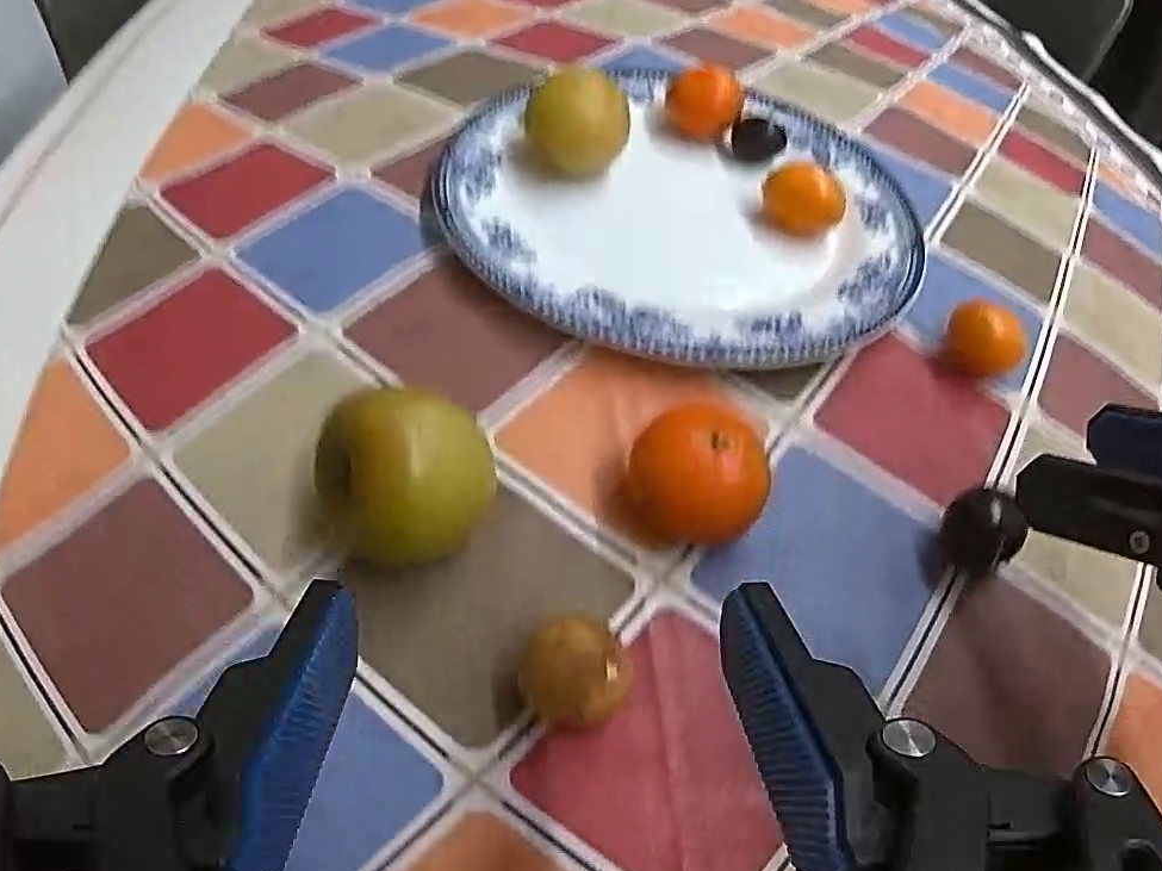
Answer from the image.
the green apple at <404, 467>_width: 46mm
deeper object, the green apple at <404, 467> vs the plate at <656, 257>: The plate
